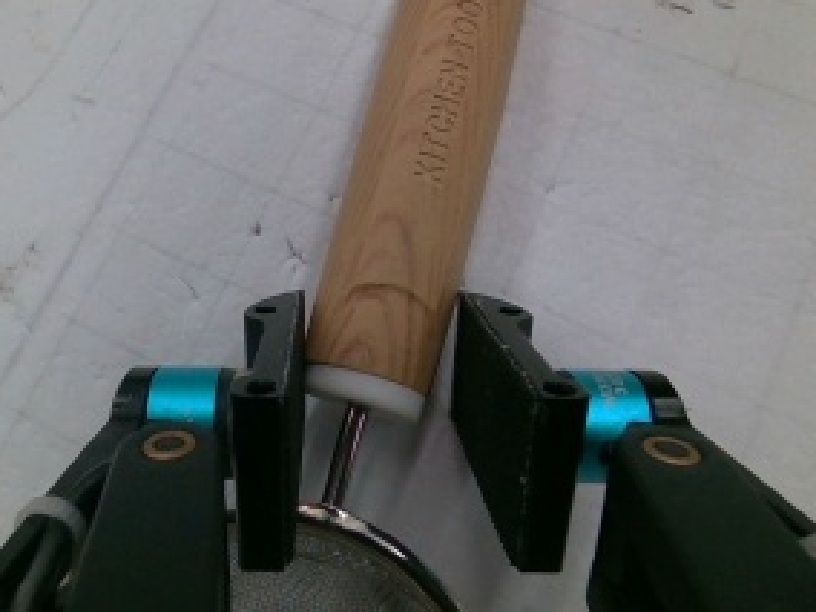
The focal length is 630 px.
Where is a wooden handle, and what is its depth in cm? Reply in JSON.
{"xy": [400, 245], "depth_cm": 8.9}
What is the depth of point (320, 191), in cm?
12.2
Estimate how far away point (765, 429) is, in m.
0.107
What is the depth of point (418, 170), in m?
0.092
